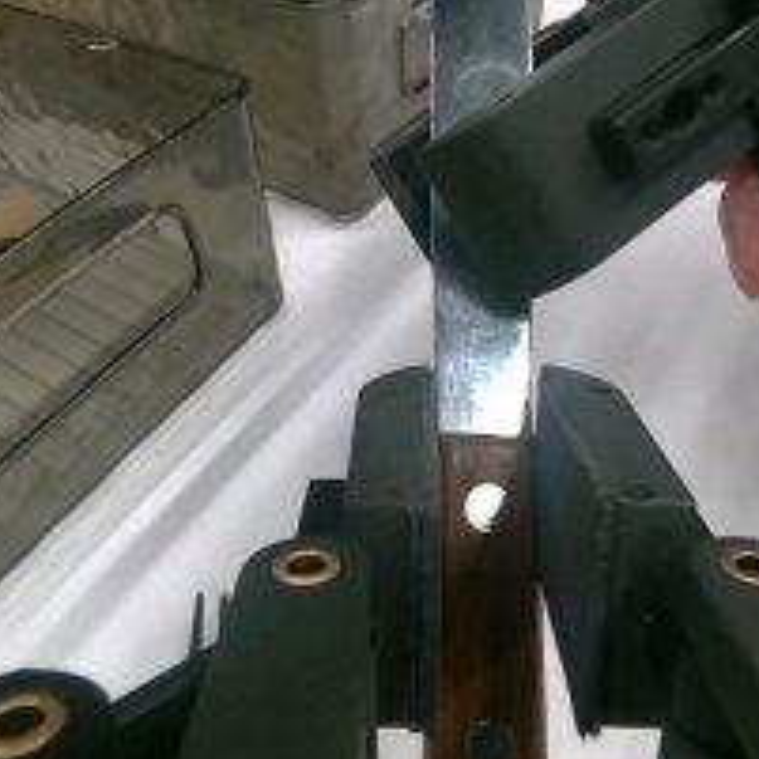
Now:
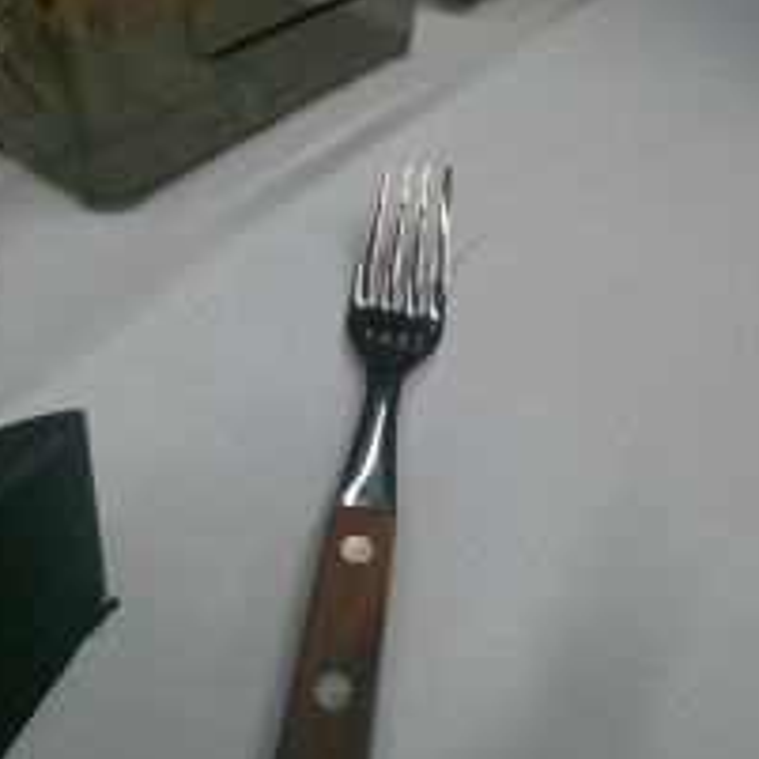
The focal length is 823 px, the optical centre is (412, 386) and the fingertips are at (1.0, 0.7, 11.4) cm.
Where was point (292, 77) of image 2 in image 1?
[141, 394]
